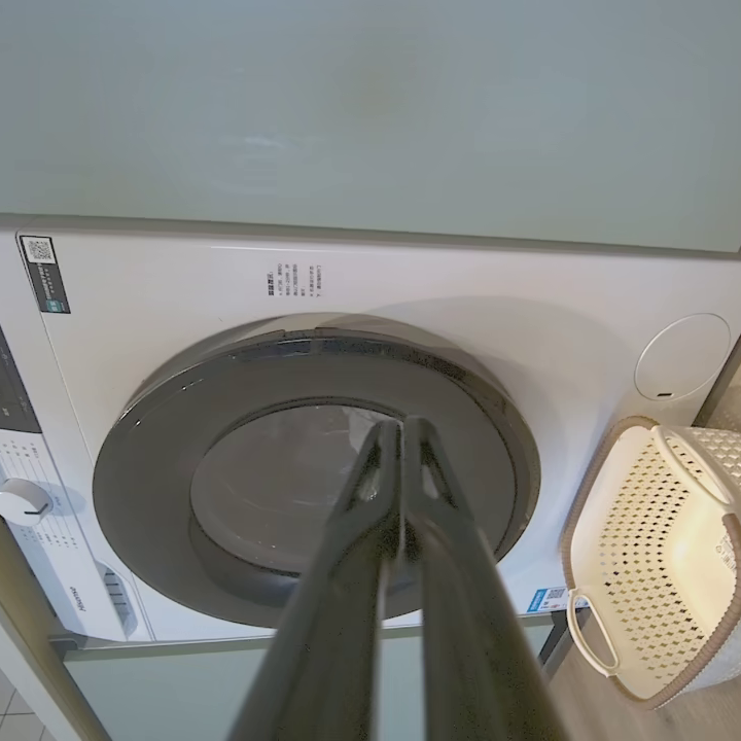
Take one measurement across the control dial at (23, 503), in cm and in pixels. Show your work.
Physical size ≈ 5.6 cm
Edge pixels: (3, 483), (40, 520)
Apparent size = √((40 − 3)² + (520 − 483)²) = 52 px
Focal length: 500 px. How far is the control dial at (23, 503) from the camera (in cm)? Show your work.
Depth = focal length × physical size ÷ apparent size = 500 × 5.6 ÷ 52 = 53.8 cm
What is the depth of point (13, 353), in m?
0.44
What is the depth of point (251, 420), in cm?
48.7
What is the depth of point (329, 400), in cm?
47.1
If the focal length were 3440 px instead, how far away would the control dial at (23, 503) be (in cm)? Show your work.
Depth = focal length × physical size ÷ apparent size = 3440 × 5.6 ÷ 52 = 370.5 cm
